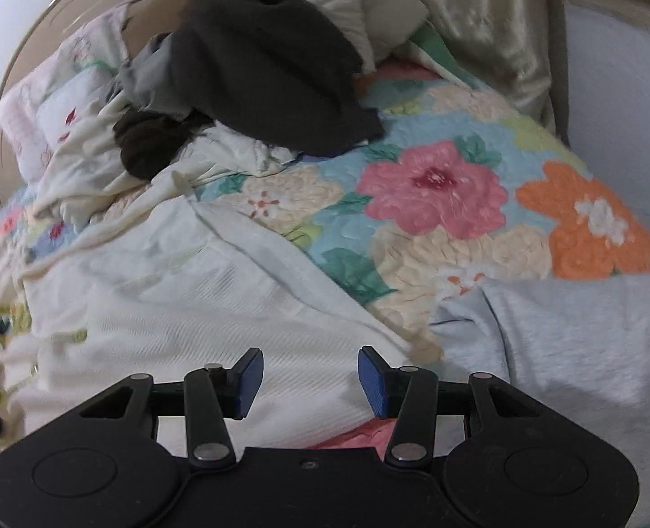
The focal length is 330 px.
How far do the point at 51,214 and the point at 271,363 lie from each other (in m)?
0.595

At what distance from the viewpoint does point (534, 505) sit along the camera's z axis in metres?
0.036

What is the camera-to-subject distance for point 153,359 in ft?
0.743

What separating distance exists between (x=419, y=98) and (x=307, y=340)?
0.425 metres

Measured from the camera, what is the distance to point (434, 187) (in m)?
0.314

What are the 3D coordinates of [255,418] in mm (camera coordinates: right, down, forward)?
(-40, 90, 179)

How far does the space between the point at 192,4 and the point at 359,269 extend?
49.0 centimetres

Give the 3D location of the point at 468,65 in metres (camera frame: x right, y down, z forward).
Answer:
(0.368, -0.505, 0.690)

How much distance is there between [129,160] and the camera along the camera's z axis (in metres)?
0.460

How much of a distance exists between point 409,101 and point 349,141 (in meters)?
0.152

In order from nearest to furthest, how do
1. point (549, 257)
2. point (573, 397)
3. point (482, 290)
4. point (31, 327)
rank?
point (573, 397) → point (482, 290) → point (549, 257) → point (31, 327)

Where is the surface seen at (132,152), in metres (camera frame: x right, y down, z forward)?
(-0.304, -0.183, 0.454)

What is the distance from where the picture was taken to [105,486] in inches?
1.49

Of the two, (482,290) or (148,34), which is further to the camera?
(148,34)

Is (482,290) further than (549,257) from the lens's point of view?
No

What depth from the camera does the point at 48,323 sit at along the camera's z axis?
28.4 cm

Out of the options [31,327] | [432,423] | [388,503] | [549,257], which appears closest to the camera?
[388,503]

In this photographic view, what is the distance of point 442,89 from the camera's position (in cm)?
47.0

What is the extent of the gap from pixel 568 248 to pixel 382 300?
169 millimetres

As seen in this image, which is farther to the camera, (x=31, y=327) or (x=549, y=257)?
(x=31, y=327)

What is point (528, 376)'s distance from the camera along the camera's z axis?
0.146m

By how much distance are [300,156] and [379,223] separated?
0.193 metres

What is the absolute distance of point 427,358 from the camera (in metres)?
0.200
